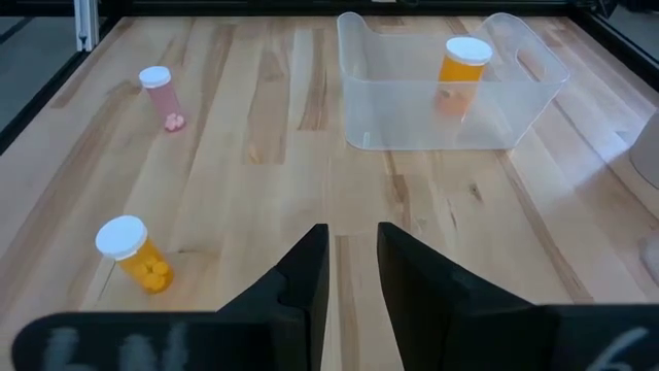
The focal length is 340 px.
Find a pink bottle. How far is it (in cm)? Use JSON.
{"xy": [154, 75], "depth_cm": 30.6}
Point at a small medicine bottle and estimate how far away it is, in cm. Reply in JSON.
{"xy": [125, 243], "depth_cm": 18.9}
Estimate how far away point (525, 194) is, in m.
0.295
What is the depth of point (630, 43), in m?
0.450
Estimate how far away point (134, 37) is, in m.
0.482
